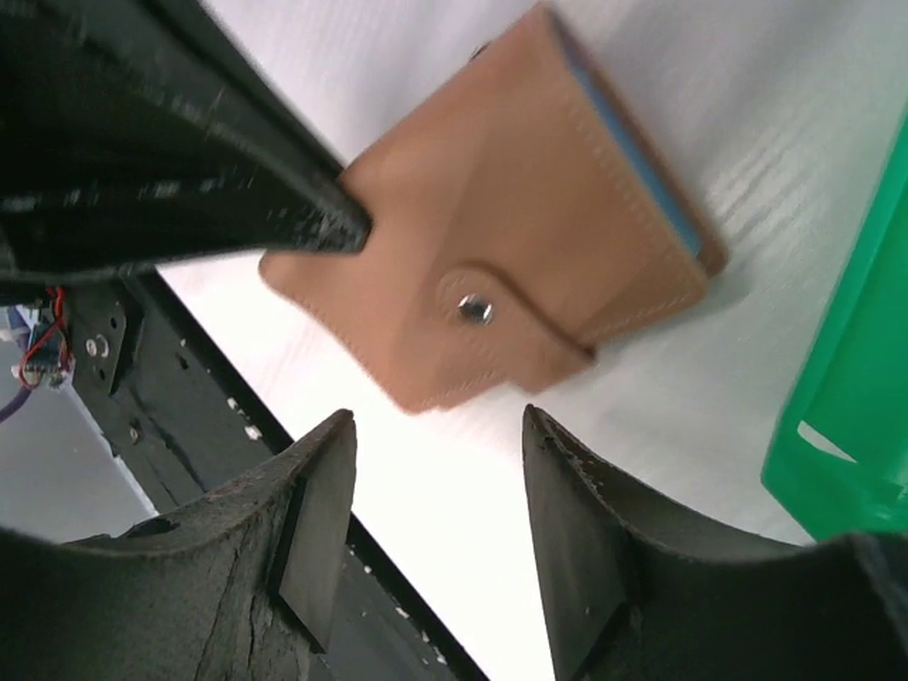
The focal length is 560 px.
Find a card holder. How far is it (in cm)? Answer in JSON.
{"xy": [528, 244], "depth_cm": 12.8}
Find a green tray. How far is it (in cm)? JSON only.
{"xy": [837, 461], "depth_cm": 9.9}
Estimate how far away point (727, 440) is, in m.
0.14
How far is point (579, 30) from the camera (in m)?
0.14
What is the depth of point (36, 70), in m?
0.10
